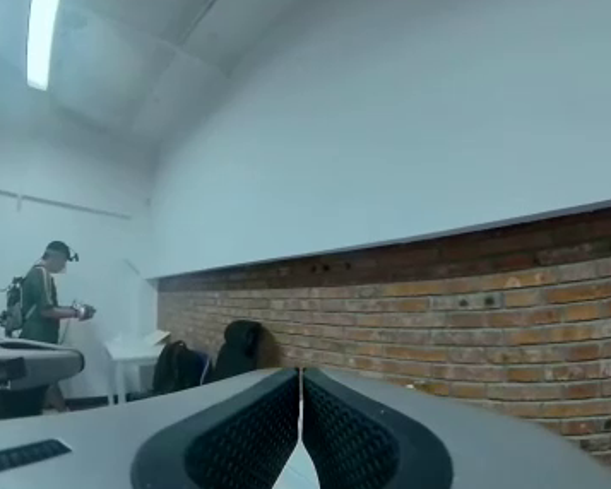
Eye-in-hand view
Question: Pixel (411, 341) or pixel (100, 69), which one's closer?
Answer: pixel (411, 341)

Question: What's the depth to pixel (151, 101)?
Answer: 2.17 m

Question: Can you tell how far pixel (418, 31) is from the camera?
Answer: 0.83 m

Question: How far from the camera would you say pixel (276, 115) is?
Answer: 1.36 m

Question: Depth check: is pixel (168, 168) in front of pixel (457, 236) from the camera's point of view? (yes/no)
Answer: no

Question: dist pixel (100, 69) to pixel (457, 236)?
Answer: 2.93 m

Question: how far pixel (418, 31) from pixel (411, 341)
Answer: 1.24 m

